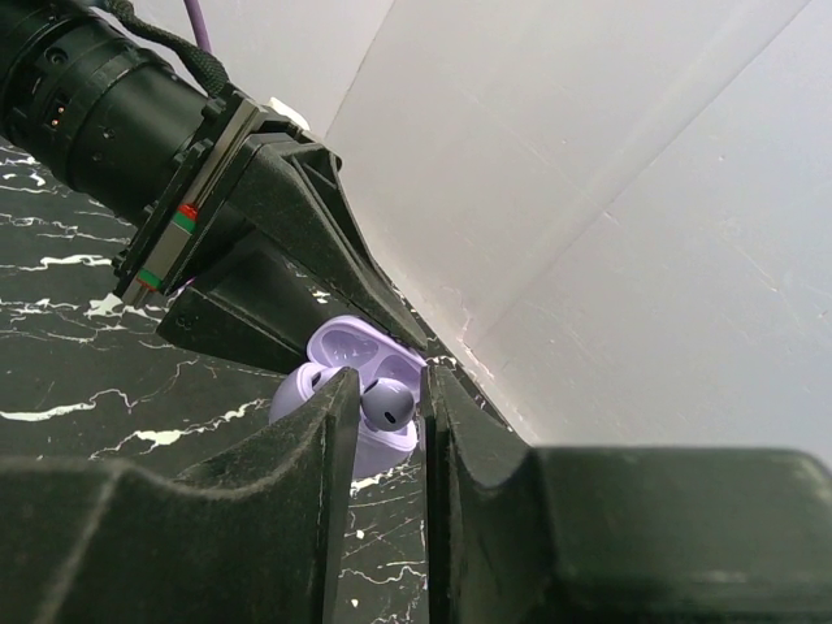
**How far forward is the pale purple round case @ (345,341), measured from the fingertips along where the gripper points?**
about 1.8cm

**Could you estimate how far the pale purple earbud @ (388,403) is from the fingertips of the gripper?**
about 1.0cm

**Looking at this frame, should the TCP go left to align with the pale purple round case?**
yes

